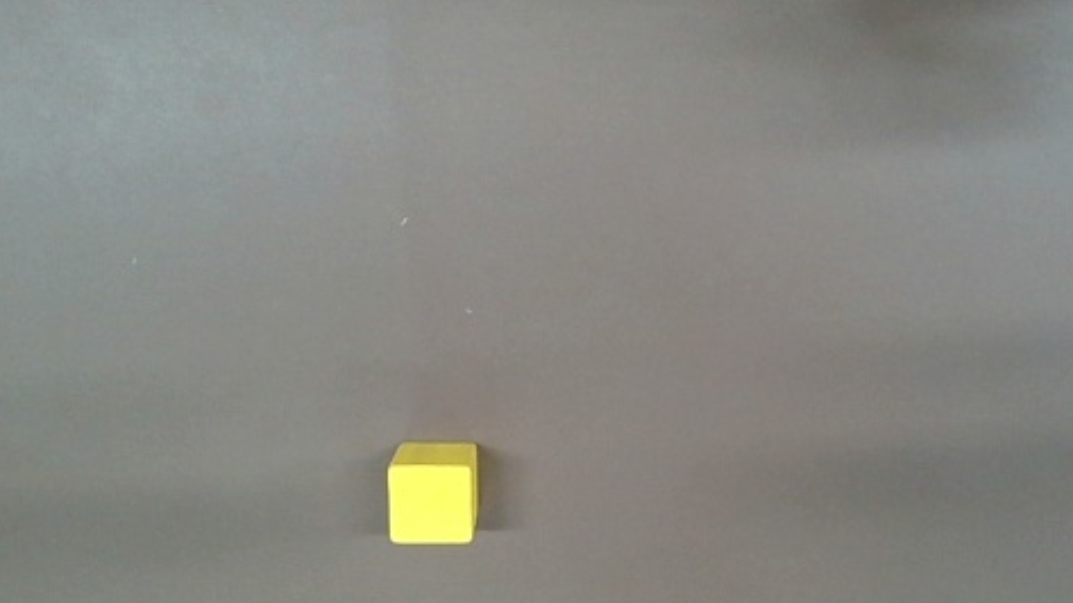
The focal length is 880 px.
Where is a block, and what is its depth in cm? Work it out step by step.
Location: (434, 474)
Edge pixels: (433, 443), (433, 542)
Size in the image = 542 − 443 = 99 px
Physical size ≈ 6.2 cm
Distance from the camera = focal length × physical size / size in the image = 880 × 6.2 / 99 = 55.1 cm
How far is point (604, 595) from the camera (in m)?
0.590
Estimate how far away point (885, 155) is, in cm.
53.4
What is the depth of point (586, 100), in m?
0.528
